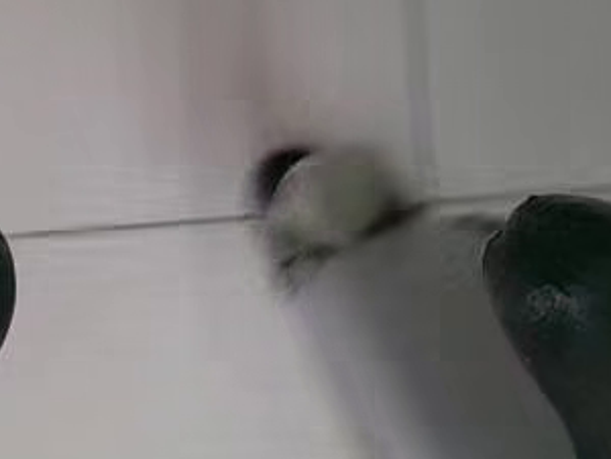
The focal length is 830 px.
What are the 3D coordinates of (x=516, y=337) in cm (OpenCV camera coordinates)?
(2.4, 1.2, 10.2)

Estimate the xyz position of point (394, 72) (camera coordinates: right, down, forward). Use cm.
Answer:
(6.2, -11.3, 60.6)

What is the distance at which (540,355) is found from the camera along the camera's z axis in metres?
0.096

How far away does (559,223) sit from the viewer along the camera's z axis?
9.5 cm

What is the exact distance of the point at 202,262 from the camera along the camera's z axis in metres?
0.624

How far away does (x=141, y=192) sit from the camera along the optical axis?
60.9 cm

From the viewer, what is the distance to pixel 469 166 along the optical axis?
61.4 centimetres

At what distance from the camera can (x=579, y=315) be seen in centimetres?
8.7

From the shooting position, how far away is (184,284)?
626mm

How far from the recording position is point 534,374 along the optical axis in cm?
10.0

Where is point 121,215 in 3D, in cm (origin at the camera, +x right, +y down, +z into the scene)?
(-13.8, -1.1, 61.0)

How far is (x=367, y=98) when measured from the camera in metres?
0.606
